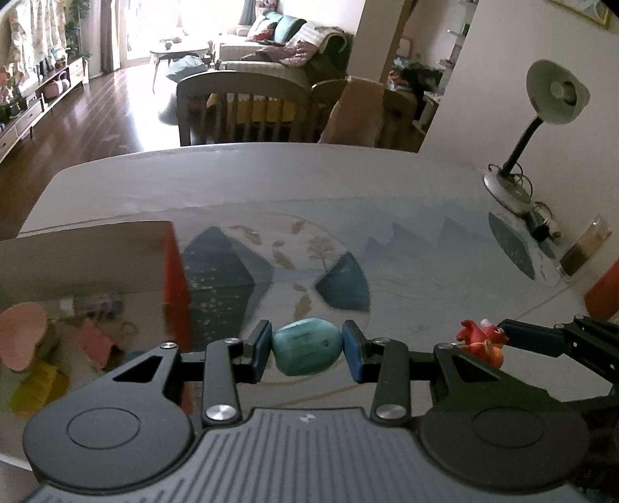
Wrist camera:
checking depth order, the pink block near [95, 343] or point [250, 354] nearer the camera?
point [250, 354]
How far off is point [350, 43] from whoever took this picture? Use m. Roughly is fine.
1.61 metres
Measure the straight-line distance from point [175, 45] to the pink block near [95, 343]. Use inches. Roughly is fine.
136 inches
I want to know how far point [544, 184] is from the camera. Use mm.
712 millimetres
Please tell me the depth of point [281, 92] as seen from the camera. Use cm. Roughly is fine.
83 centimetres
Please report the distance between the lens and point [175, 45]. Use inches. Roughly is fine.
91 inches
